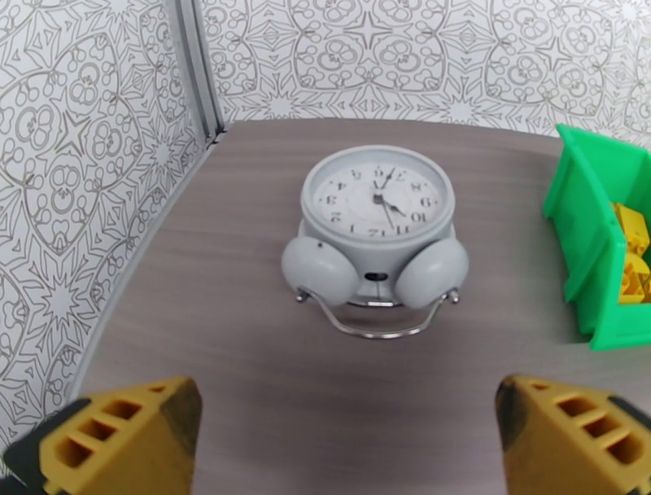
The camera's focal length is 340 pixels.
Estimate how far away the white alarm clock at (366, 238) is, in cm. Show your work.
Actual size: about 10.3 cm
Edge pixels: (302, 219), (467, 268)
Size in pixels = sqrt((467 - 302)^2 + (268 - 219)^2) = 172 px
Depth = focal length * actual size / size in pixels = 340 * 10.3 / 172 = 20.4 cm
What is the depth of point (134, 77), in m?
0.30
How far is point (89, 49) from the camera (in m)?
0.22
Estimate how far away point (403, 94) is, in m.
0.40
